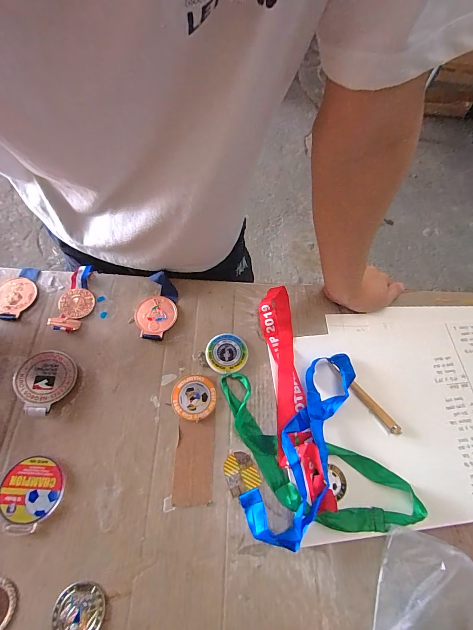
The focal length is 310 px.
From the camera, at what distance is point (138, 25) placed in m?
0.181

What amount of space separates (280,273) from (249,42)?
123.4cm

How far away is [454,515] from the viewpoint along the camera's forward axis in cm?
38.4

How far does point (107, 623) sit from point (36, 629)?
0.231ft

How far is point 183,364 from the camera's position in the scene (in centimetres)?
45.8

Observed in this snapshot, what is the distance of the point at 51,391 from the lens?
42.0cm

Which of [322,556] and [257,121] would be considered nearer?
[257,121]

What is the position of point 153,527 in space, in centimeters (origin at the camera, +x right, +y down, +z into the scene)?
(-9.9, 25.2, 37.3)

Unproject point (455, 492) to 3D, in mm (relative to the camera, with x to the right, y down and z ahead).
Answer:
(278, 225, 398)

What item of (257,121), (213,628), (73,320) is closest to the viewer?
(257,121)

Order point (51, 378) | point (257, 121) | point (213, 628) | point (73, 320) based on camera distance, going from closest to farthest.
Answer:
point (257, 121)
point (213, 628)
point (51, 378)
point (73, 320)

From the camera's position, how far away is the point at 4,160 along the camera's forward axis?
0.359 metres

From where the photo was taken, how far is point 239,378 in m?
0.443

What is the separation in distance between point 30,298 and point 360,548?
0.567 m

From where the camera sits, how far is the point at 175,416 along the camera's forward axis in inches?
16.74

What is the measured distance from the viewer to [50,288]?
0.494 metres

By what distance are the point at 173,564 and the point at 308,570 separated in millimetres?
156

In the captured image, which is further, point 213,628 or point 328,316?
point 328,316

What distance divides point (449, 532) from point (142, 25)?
58.6 cm

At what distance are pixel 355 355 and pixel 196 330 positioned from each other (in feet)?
0.790

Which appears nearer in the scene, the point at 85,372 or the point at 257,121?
the point at 257,121

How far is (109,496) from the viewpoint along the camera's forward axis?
38.5 centimetres

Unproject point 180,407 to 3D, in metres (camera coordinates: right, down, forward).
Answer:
(-0.076, 0.126, 0.429)
